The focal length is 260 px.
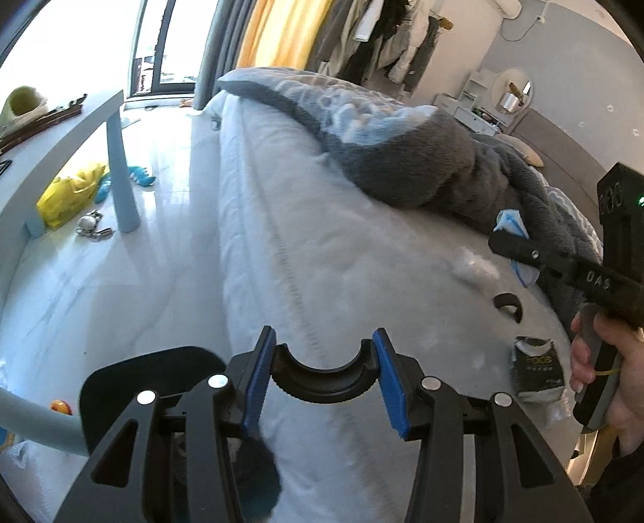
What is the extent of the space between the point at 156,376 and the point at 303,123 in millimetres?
447

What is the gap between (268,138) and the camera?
36.0cm

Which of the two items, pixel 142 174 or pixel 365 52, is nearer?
pixel 142 174

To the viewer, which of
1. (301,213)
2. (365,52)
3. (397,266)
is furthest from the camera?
(365,52)

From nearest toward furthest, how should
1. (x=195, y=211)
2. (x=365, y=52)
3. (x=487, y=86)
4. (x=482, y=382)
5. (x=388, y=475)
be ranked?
(x=388, y=475)
(x=482, y=382)
(x=195, y=211)
(x=365, y=52)
(x=487, y=86)

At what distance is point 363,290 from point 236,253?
171mm

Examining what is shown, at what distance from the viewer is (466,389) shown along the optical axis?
0.491 ft

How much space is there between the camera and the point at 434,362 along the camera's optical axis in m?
0.16

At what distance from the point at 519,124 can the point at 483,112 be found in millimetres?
398

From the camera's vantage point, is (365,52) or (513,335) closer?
(513,335)

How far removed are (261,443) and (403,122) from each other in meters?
0.38

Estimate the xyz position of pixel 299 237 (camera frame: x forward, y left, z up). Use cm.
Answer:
(22.7, 2.0, 2.1)

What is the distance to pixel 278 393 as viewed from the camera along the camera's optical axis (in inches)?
7.17

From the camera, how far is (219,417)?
0.06 m

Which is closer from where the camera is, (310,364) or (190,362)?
(310,364)

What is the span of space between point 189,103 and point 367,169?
6.157 ft

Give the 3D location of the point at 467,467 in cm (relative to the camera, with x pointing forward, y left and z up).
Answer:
(10.9, -10.0, -13.9)

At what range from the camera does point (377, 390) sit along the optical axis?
144 millimetres

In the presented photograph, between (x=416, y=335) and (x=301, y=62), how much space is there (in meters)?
1.82

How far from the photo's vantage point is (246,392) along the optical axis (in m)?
0.07

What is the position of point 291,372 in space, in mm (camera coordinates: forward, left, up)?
(108, 14, -51)

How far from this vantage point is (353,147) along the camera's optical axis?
26.9 cm

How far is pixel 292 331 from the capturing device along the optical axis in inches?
7.03
